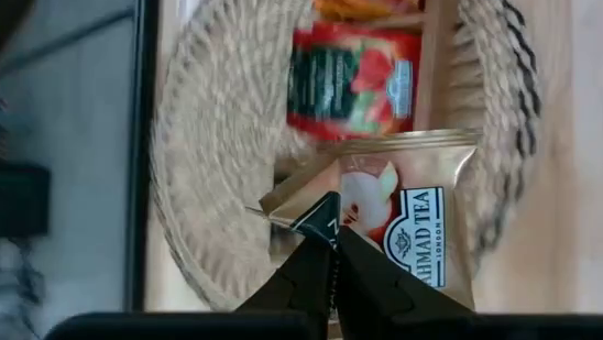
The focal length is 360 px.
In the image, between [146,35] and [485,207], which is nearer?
[485,207]

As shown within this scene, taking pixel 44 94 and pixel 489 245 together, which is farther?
pixel 44 94

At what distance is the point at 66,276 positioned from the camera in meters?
2.08

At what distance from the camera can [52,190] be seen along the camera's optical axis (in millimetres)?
2249

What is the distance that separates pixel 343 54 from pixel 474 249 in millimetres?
146

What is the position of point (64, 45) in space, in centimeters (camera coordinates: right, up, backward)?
(-151.5, 79.4, -227.9)

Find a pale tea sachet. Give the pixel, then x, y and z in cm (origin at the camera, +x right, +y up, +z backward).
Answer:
(414, 214), at (3.4, -1.3, -10.6)

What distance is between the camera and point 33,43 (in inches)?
95.84

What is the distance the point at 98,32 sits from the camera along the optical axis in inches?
81.01

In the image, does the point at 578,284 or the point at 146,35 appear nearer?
the point at 578,284

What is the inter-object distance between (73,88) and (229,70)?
2280 millimetres

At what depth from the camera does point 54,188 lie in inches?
87.87

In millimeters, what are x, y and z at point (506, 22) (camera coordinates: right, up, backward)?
(129, 93, -227)

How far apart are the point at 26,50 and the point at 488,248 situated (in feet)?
10.49

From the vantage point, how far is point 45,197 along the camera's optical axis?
2.17m

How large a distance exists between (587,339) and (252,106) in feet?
1.05

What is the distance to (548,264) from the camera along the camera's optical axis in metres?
0.21

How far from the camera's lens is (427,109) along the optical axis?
207 mm
